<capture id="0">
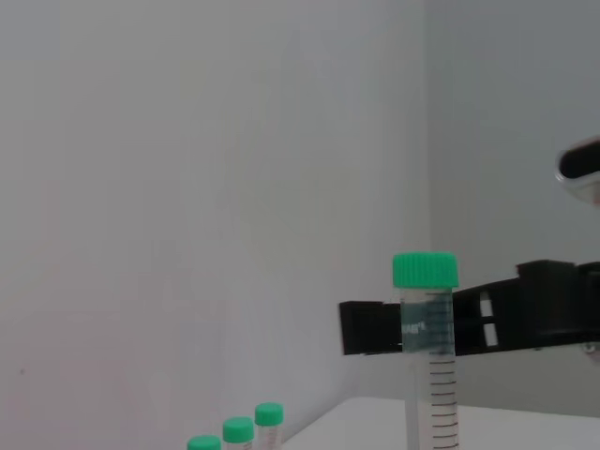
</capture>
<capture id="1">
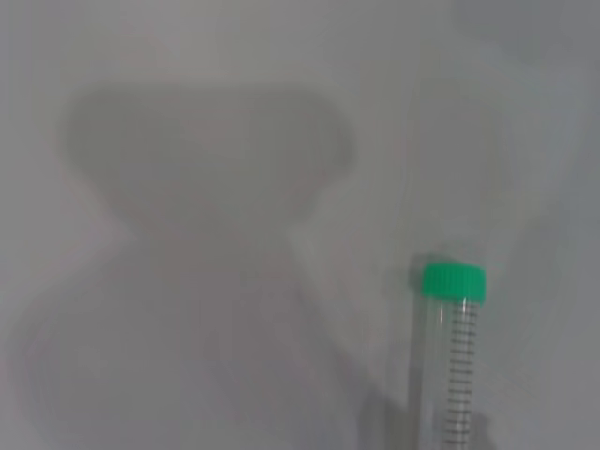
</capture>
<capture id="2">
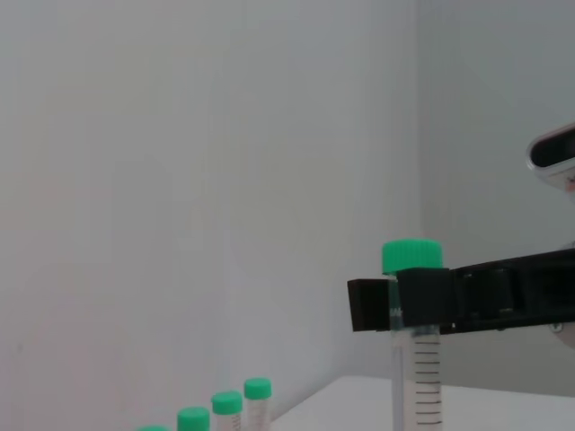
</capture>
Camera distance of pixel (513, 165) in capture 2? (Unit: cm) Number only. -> 103.6
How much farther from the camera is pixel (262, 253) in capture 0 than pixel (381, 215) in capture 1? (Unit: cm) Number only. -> 38.1
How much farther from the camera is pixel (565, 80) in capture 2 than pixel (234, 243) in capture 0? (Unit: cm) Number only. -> 45.9
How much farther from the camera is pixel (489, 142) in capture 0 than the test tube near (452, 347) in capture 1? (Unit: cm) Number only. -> 86.4
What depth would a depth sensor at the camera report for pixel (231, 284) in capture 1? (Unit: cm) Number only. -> 20.8
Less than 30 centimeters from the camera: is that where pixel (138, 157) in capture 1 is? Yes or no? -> yes
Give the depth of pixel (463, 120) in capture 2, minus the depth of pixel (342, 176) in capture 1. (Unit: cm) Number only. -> 86.2
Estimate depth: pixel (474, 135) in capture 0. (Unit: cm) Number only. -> 108.3
